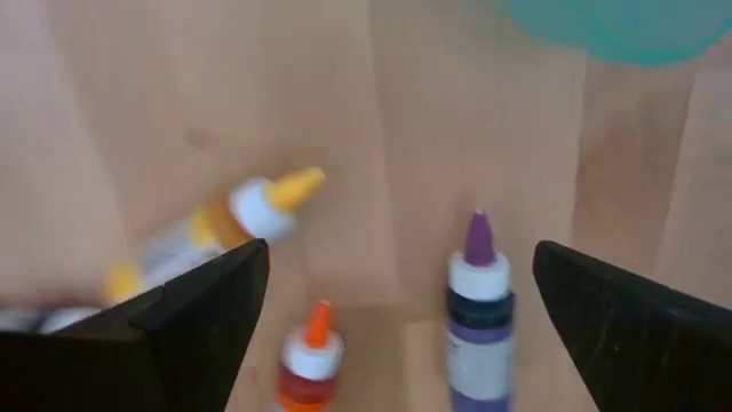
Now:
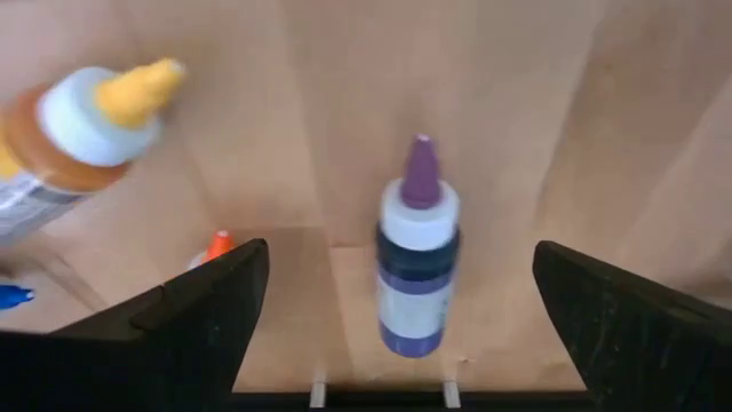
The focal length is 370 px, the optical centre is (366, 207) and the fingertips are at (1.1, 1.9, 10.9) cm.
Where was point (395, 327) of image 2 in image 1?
[465, 389]
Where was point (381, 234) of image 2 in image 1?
[451, 290]
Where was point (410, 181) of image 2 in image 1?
[471, 246]
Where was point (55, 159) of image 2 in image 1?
[236, 231]
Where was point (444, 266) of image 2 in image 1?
[503, 315]
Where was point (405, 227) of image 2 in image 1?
[471, 279]
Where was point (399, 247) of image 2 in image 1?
[466, 299]
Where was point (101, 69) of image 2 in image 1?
[266, 178]
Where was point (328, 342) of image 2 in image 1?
out of view
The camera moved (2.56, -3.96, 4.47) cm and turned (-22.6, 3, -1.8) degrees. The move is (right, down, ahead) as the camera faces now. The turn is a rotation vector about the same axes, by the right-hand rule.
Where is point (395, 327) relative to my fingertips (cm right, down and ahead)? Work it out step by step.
In image 1: (465, 389)
Lens distortion: small
With the camera's turn undone = (465, 389) rotated by (22.6, -3, 1.8) degrees = (432, 231)
Shift in y = 231 − 327 = -96 px
Pixels from centre = 231 − 207 = 24 px
Depth = (focal length × move down − pixels from centre × move ahead) ÷ shift = (370 × (-3.96) − 24 × 4.47) ÷ (-96) = (-1465.2 − 107.28) ÷ (-96) = -1572.48 ÷ (-96) = 16.4 cm
Right of the camera = (x − centre x) × depth ÷ focal length = (395 − 366) × 16.4 ÷ 370 = 1.3 cm
Down from the camera = (y − centre y) × depth ÷ focal length = (327 − 207) × 16.4 ÷ 370 = 5.3 cm
Offset = (right, down, depth) − fingertips = (1.3, 5.3, 16.4) − (1.1, 1.9, 10.9) = (0.2, 3.4, 5.5) cm
Between the fingers? no
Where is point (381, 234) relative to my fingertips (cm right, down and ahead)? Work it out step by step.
In image 1: (451, 290)
Lens distortion: small
With the camera's turn undone = (451, 290) rotated by (22.6, -3, 1.8) degrees = (430, 144)
Shift in y = 144 − 234 = -90 px
Pixels from centre = 144 − 207 = -63 px
Depth = (focal length × move down − pixels from centre × move ahead) ÷ shift = (370 × (-3.96) − (-63) × 4.47) ÷ (-90) = (-1465.2 − (-281.61)) ÷ (-90) = -1183.59 ÷ (-90) = 13.2 cm
Right of the camera = (x − centre x) × depth ÷ focal length = (381 − 366) × 13.2 ÷ 370 = 0.5 cm
Down from the camera = (y − centre y) × depth ÷ focal length = (234 − 207) × 13.2 ÷ 370 = 1.0 cm
Offset = (right, down, depth) − fingertips = (0.5, 1.0, 13.2) − (1.1, 1.9, 10.9) = (-0.6, -0.9, 2.3) cm
Between the fingers? no
